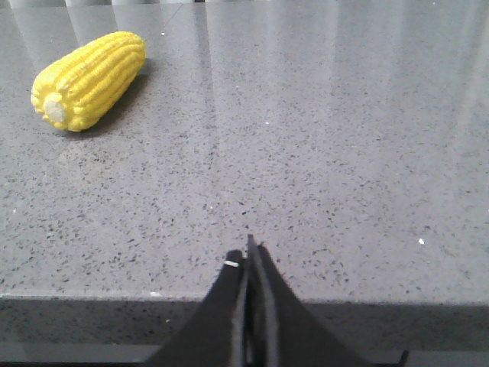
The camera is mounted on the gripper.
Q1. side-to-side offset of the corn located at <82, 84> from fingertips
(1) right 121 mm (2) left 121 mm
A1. (2) left 121 mm

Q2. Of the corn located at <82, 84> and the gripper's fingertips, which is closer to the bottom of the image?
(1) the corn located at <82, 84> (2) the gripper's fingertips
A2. (2) the gripper's fingertips

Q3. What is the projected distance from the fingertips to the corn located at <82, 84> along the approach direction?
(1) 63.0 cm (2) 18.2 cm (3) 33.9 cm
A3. (2) 18.2 cm

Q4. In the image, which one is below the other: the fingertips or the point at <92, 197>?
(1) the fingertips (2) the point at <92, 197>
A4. (1) the fingertips

